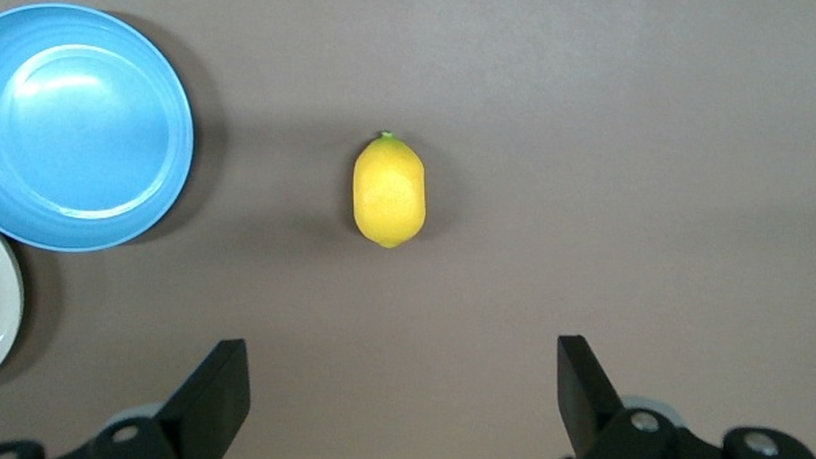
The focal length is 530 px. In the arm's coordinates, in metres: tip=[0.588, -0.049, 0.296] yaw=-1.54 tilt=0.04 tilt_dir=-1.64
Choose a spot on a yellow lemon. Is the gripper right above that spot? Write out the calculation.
Yellow lemon: at (388, 192)
Spot straight below the gripper: (408, 192)
Offset right in the image ≈ -0.015 m
Offset up in the image ≈ 0.000 m
Image right, in the arm's axes = (cos(yaw), sin(yaw)) = (cos(-1.54), sin(-1.54)) = (0.031, -1.000)
Image up, in the arm's axes = (-sin(yaw), cos(yaw)) = (1.000, 0.031)
Move = offset right × image right + offset up × image up = -0.015 × (0.031, -1.000) + 0.000 × (1.000, 0.031) = (0.000, 0.015) m
Goal = tip + move = (0.588, -0.049) + (0.000, 0.015) = (0.588, -0.034) m
Distance to move = √(0.000² + 0.015²) = 0.015 m
Lined up (within 0.02 m)? 0.015 < 0.02, so yes
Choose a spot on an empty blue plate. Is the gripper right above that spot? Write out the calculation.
Empty blue plate: at (89, 128)
Spot straight below the gripper: (408, 192)
Offset right in the image ≈ -0.263 m
Offset up in the image ≈ 0.051 m
Image right, in the arm's axes = (cos(yaw), sin(yaw)) = (cos(-1.54), sin(-1.54)) = (0.031, -1.000)
Image up, in the arm's axes = (-sin(yaw), cos(yaw)) = (1.000, 0.031)
Move = offset right × image right + offset up × image up = -0.263 × (0.031, -1.000) + 0.051 × (1.000, 0.031) = (0.043, 0.265) m
Goal = tip + move = (0.588, -0.049) + (0.043, 0.265) = (0.631, 0.216) m
Distance to move = √(0.043² + 0.265²) = 0.268 m
Lined up (within 0.02 m)? 0.268 ≥ 0.02, so no
